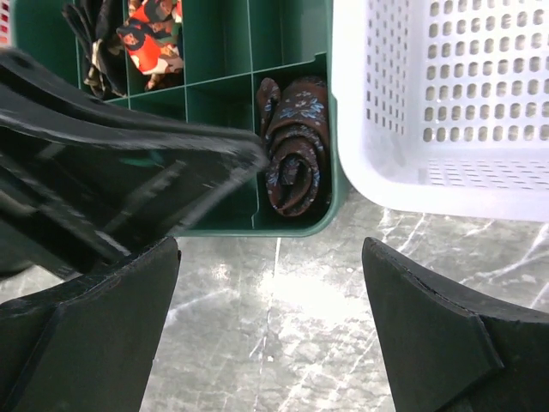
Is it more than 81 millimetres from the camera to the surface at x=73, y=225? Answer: yes
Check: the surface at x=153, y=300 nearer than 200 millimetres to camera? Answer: yes
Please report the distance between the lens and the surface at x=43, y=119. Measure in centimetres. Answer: 12.6 centimetres
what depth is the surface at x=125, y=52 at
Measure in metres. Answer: 0.275 metres
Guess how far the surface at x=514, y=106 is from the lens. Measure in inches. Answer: 9.5 inches
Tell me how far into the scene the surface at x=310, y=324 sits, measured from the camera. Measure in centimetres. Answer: 31.1 centimetres
